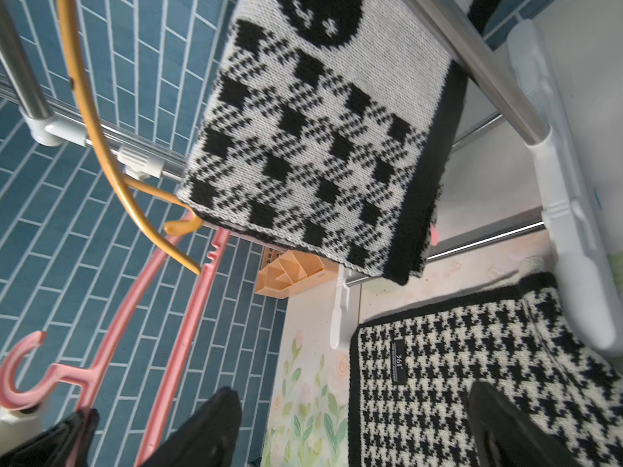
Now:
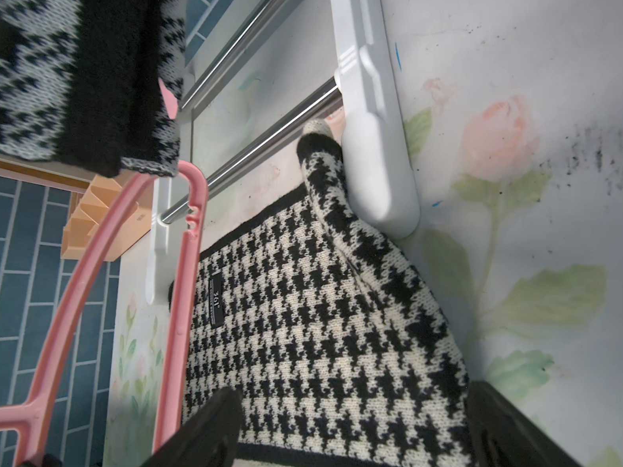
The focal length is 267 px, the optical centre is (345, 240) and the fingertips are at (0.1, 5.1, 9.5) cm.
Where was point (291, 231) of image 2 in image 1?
[485, 325]
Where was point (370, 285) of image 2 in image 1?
[594, 401]
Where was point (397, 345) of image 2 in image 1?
out of view
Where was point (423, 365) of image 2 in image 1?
out of view
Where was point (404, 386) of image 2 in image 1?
out of view
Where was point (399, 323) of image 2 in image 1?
out of view
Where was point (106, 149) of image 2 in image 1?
[403, 268]
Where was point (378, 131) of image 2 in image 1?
[597, 273]
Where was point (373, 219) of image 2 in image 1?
[596, 346]
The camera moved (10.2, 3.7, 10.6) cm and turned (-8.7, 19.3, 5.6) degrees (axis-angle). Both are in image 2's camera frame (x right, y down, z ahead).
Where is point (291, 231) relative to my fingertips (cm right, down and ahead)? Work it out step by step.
Match in image 1: (485, 325)
Lens distortion: small
With the camera's turn undone = (485, 325) rotated by (8.7, -19.3, -5.6) degrees = (386, 267)
Parallax in x = 386 - 291 = 95 px
Pixels from centre = 386 - 345 = 41 px
Depth = (focal length · move right - pixels from centre · move ahead) / parallax = (267 · 10.2 - 41 · 10.6) / 95 = (2723.4 - 434.6) / 95 = 2288.8 / 95 = 24.1 cm
Right of the camera = (x - centre x) · depth / focal length = (291 - 345) · 24.1 / 267 = -4.9 cm
Down from the camera = (y - centre y) · depth / focal length = (231 - 240) · 24.1 / 267 = -0.8 cm
From the fingertips = (right, down, depth) - fingertips = (-4.9, -0.8, 24.1) - (0.1, 5.1, 9.5) = (-5.0, -5.9, 14.6) cm
Between the fingers? no
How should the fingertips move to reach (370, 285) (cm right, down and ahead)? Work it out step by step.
Match in image 1: (594, 401)
Lens distortion: small
With the camera's turn undone = (594, 401) rotated by (8.7, -19.3, -5.6) degrees = (462, 310)
Parallax in x = 462 - 370 = 92 px
Pixels from centre = 462 - 345 = 117 px
Depth = (focal length · move right - pixels from centre · move ahead) / parallax = (267 · 10.2 - 117 · 10.6) / 92 = (2723.4 - 1240.2) / 92 = 1483.2 / 92 = 16.1 cm
Right of the camera ≈ 1.5 cm
Down from the camera ≈ 2.5 cm
From the fingertips = (right, down, depth) - fingertips = (1.5, 2.5, 16.1) - (0.1, 5.1, 9.5) = (1.4, -2.6, 6.6) cm
Between the fingers? no
